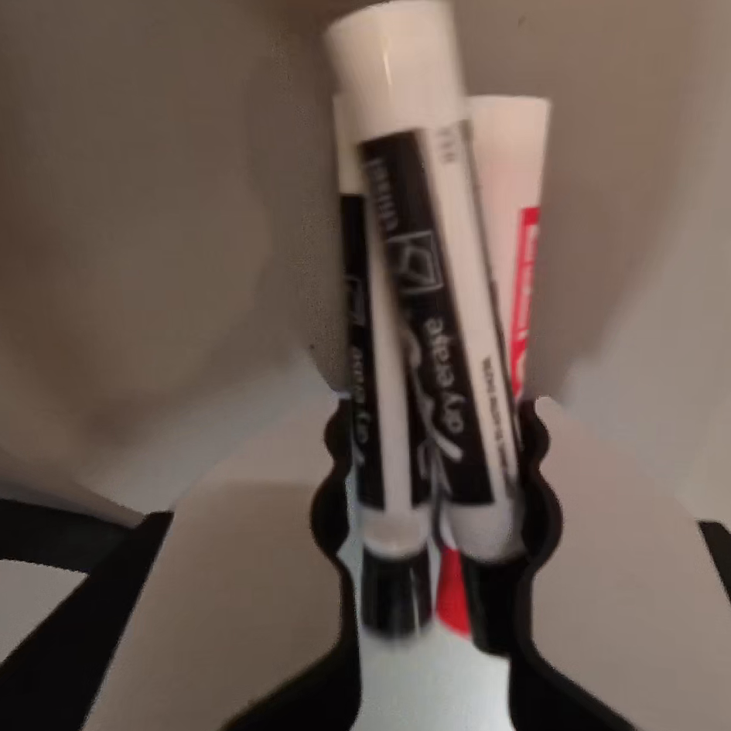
Operator: Between pixel <363, 301> and pixel <61, 67>, how much farther out is the latter?
Robot: 0.02 meters
Operator: Now find how far pixel <457, 271> is from pixel <281, 474>.
A) 0.04 meters
B) 0.02 meters
Robot: A
Operator: Can you tell how far pixel <572, 60> is from the camera?
A) 0.04 meters
B) 0.08 meters
C) 0.12 meters
D) 0.06 meters
Robot: C
Operator: Give me the depth of pixel <123, 495>.
A) 0.17 meters
B) 0.26 meters
Robot: A
